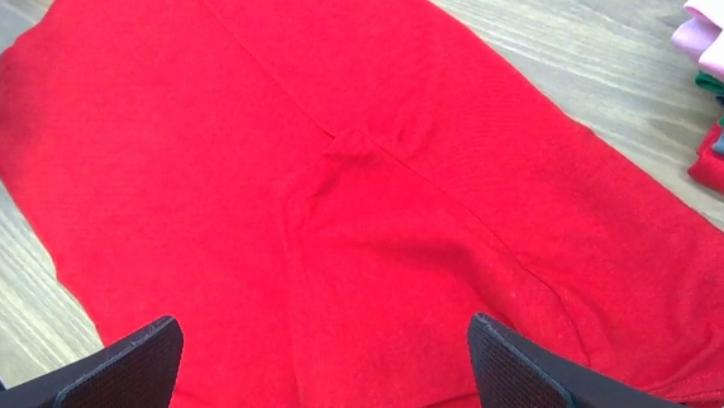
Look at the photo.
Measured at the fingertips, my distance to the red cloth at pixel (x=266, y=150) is 23.2 cm.
